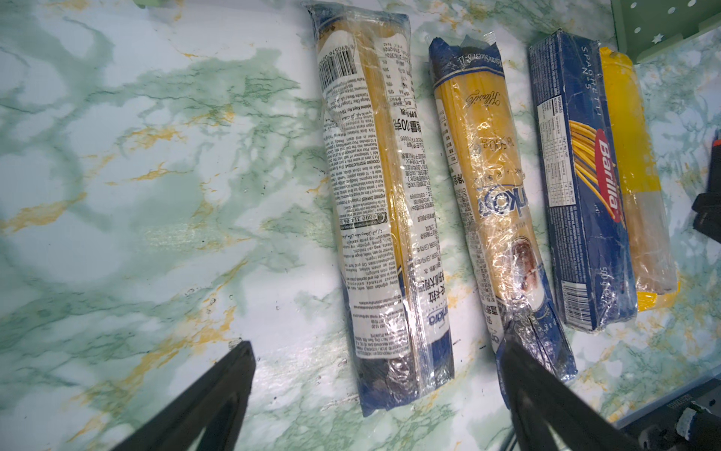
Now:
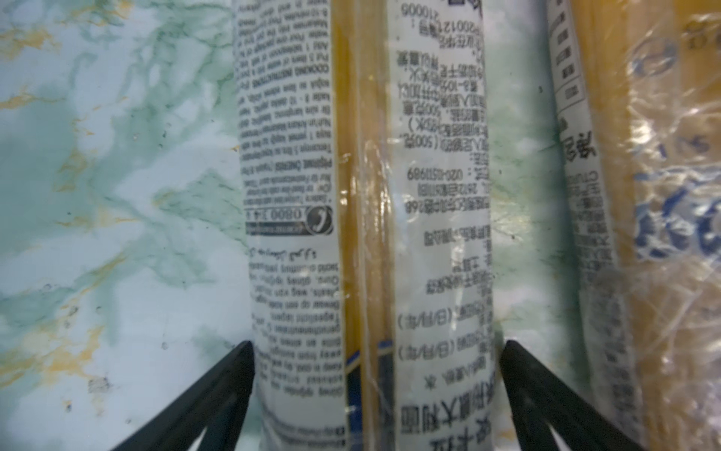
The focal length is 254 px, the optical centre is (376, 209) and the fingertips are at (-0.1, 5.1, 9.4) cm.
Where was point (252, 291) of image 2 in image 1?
[350, 254]
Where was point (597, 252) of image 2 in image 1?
[469, 218]
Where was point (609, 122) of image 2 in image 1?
[466, 170]
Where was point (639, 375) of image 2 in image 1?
[486, 258]
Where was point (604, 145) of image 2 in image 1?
[465, 178]
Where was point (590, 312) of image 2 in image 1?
[470, 242]
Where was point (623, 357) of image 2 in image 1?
[481, 254]
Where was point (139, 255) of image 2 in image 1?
[255, 258]
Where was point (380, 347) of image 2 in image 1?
[408, 261]
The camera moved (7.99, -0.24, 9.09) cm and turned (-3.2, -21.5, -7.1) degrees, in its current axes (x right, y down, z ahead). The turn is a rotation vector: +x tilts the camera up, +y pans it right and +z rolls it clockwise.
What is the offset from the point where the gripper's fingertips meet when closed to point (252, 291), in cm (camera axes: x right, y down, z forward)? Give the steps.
In image 1: (350, 254)
Lens distortion: small
Corrected for the turn = (350, 254) rotated by (3.2, 21.5, 7.1) degrees = (442, 243)
Shift in x = 442 - 252 = 190 px
Pixels from centre = 442 - 376 = 66 px
Depth = (focal length * move right - pixels from centre * move ahead) / shift = (254 * 7.99 - 66 * 9.09) / 190 = (2029.46 - 599.94) / 190 = 1429.52 / 190 = 7.5 cm
Right of the camera = (x - centre x) * depth / focal length = (252 - 376) * 7.5 / 254 = -3.7 cm
Down from the camera = (y - centre y) * depth / focal length = (291 - 209) * 7.5 / 254 = 2.4 cm
From the fingertips = (right, down, depth) - fingertips = (-3.7, 2.4, 7.5) - (-0.1, 5.1, 9.4) = (-3.6, -2.7, -1.9) cm
Between the fingers? no
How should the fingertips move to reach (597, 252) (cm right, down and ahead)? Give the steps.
In image 1: (469, 218)
Lens distortion: small
Corrected for the turn = (469, 218) rotated by (3.2, 21.5, 7.1) degrees = (599, 225)
Shift in y = 225 - 252 = -27 px
Pixels from centre = 225 - 209 = 16 px
Depth = (focal length * move down - pixels from centre * move ahead) / shift = (254 * (-0.24) - 16 * 9.09) / (-27) = (-60.96 - 145.44) / (-27) = -206.4 / (-27) = 7.6 cm
Right of the camera = (x - centre x) * depth / focal length = (597 - 376) * 7.6 / 254 = 6.6 cm
Down from the camera = (y - centre y) * depth / focal length = (252 - 209) * 7.6 / 254 = 1.3 cm
From the fingertips = (right, down, depth) - fingertips = (6.6, 1.3, 7.6) - (-0.1, 5.1, 9.4) = (6.7, -3.8, -1.8) cm
Between the fingers? no
